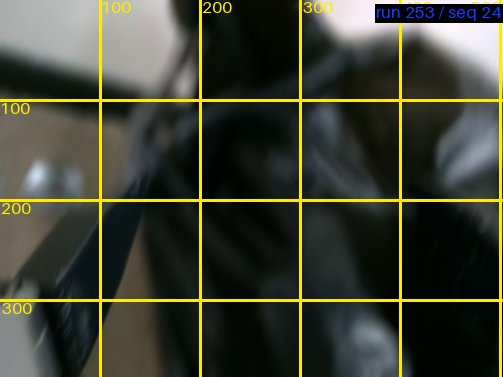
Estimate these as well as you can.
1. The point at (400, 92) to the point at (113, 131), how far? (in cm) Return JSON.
{"answer_cm": 36.4}
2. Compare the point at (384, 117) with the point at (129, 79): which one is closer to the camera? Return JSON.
{"answer": "point at (384, 117)"}
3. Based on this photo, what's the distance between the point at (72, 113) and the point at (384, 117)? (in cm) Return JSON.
{"answer_cm": 37.9}
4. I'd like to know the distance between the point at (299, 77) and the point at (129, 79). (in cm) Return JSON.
{"answer_cm": 28.6}
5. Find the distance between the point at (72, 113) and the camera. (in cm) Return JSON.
{"answer_cm": 39.5}
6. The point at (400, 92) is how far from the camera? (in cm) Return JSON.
{"answer_cm": 16.0}
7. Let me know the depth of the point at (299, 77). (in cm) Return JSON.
{"answer_cm": 16.8}
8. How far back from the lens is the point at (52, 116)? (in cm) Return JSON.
{"answer_cm": 38.1}
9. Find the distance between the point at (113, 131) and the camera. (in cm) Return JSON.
{"answer_cm": 41.5}
